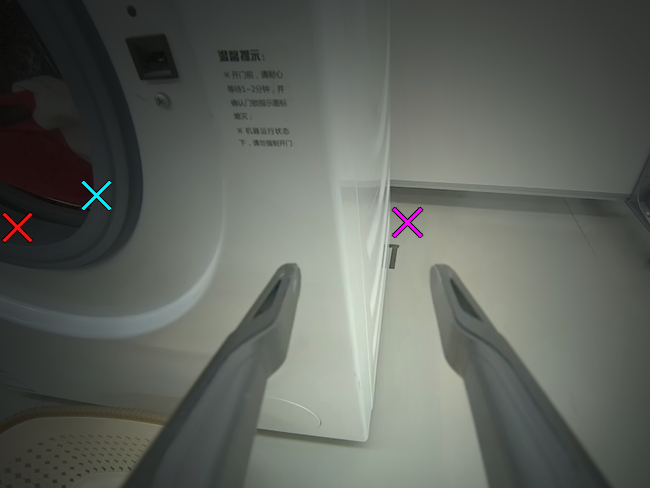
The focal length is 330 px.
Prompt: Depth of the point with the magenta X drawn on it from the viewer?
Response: Approx. 76.1 cm

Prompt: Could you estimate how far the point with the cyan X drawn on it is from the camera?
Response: Approx. 23.0 cm

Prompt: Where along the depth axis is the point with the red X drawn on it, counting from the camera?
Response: Approx. 31.7 cm

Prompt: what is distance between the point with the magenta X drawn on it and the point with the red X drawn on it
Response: Approx. 65.0 cm

